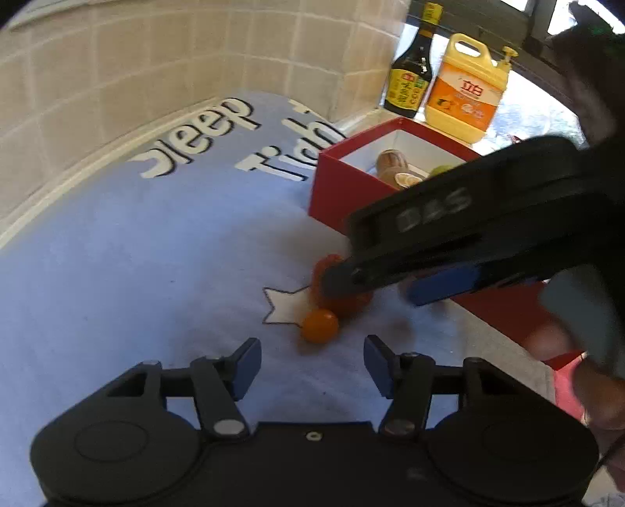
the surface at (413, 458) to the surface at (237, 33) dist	48.2 cm
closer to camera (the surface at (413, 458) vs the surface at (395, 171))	the surface at (413, 458)
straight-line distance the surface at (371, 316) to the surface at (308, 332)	5.5 cm
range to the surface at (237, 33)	30.6 cm
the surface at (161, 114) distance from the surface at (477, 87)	55.6 cm
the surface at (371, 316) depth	21.1 cm
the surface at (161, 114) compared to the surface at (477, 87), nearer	the surface at (161, 114)
